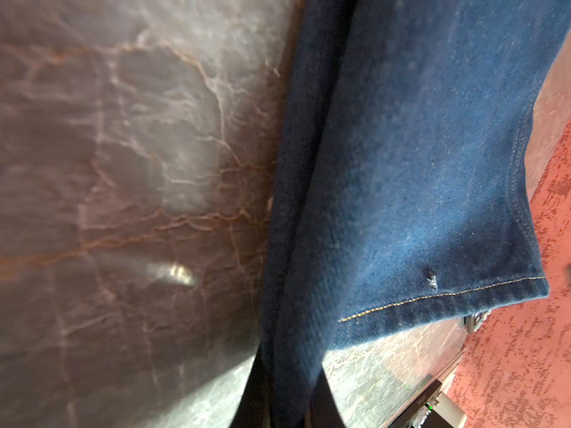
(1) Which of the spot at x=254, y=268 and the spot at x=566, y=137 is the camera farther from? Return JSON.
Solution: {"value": "spot at x=566, y=137"}
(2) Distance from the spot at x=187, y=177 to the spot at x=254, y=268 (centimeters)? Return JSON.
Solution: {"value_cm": 3.8}
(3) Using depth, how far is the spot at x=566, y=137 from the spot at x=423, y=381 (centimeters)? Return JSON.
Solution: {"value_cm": 57.7}
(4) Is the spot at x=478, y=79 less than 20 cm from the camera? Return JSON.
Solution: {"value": true}
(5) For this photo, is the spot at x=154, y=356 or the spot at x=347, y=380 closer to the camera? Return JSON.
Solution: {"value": "spot at x=154, y=356"}
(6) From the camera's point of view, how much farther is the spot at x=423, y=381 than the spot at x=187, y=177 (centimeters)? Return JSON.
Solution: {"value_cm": 31.2}
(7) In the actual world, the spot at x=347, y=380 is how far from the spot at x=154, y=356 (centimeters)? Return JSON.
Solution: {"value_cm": 14.9}
